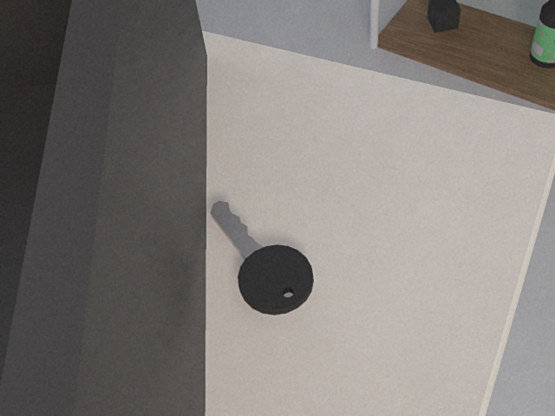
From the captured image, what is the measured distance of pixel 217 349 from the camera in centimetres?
24.5

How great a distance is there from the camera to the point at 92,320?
4.81 inches

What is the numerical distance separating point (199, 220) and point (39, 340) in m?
0.143

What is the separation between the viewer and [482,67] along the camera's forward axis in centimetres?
149.3

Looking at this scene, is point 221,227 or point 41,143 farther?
point 41,143

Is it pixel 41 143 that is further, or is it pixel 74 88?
pixel 41 143

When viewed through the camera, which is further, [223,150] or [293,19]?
[293,19]

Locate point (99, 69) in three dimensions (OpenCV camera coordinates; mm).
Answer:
(-38, -30, 155)

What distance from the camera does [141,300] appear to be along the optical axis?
0.159 m

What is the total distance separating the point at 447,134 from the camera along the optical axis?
0.963 feet

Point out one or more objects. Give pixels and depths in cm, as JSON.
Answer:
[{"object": "key", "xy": [265, 268], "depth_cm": 25.8}]

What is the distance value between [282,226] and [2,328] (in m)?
0.107

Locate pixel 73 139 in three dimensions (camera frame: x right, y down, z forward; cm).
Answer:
(-4.1, -1.4, 14.3)

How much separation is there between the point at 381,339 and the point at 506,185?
0.269ft

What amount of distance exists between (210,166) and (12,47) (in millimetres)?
102

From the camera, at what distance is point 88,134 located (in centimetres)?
14.3

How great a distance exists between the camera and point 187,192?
0.239 meters

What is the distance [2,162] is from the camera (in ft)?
0.988
